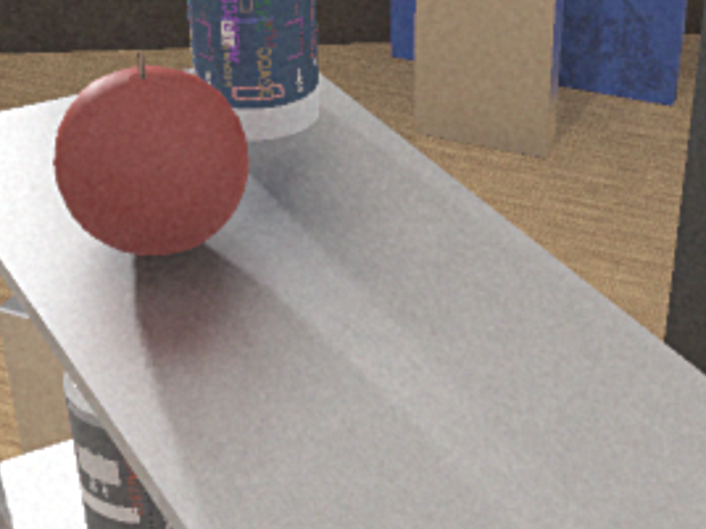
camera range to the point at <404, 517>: 46.6 cm
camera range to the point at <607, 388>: 52.2 cm
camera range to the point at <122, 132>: 56.2 cm
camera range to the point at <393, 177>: 65.5 cm
